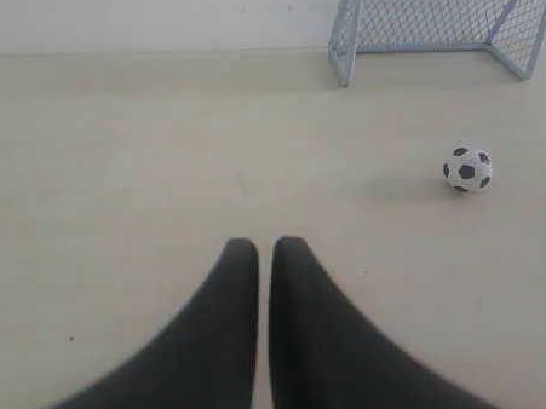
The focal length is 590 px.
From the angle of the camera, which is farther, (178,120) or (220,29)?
(220,29)

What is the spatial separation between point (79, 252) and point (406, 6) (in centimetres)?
46.5

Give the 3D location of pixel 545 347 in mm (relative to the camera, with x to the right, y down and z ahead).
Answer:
(153, 80, 349)

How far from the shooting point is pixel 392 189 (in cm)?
46.8

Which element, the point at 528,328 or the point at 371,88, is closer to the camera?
the point at 528,328

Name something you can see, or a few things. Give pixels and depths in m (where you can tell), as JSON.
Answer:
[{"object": "tiny black-and-white soccer ball", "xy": [467, 168], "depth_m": 0.446}, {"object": "pale blue mesh-netted goal", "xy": [446, 9]}]

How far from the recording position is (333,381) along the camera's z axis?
0.223 ft

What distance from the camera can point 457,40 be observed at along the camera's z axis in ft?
2.309

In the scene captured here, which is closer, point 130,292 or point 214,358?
point 214,358

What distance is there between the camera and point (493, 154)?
515 mm

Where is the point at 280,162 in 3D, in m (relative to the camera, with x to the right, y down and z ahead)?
(0.006, -0.035, 0.493)

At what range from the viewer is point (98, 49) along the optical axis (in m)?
0.666

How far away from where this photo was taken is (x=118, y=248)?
1.322ft

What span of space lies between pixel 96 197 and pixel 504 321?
291 mm

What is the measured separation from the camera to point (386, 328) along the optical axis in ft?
1.166

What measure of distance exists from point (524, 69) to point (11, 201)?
534mm

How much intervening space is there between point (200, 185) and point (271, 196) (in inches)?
2.24

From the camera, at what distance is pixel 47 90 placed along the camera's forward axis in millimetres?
589
